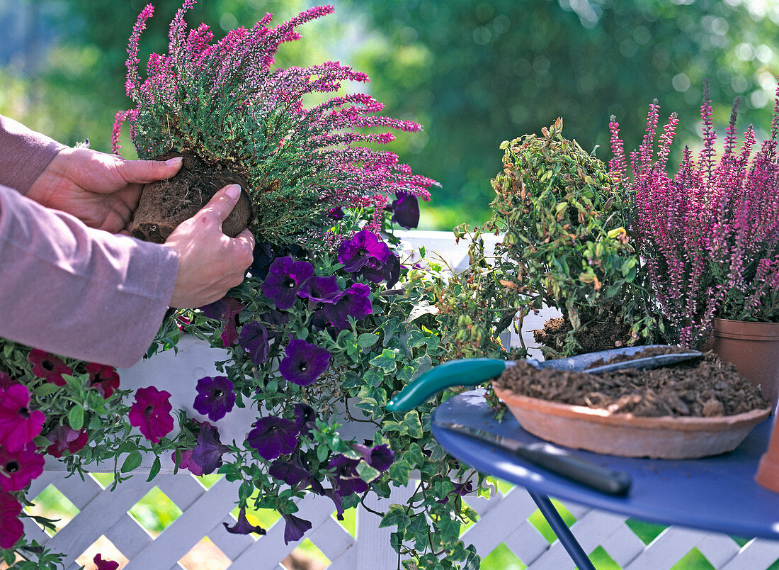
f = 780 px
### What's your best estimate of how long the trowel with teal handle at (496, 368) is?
Approx. 32.7 centimeters

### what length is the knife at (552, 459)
Approx. 17.4 centimeters

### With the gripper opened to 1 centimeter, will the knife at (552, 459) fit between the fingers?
No

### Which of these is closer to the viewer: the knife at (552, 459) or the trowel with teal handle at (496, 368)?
The knife

